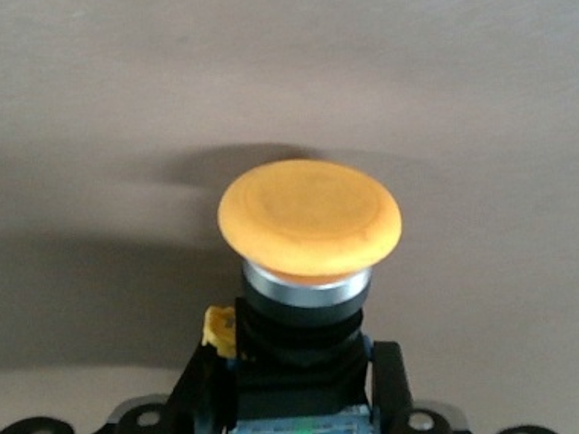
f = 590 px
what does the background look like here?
it's a plain, pale greyish-beige surface with some soft shadows on it.

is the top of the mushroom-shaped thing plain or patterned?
it's plain, with a faint round dip in the middle.

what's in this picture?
a yellow-orange mushroom-style push button with a silver ring sits on a black mount, in front of a plain pale surface.

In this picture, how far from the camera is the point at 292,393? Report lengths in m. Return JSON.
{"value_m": 0.144}

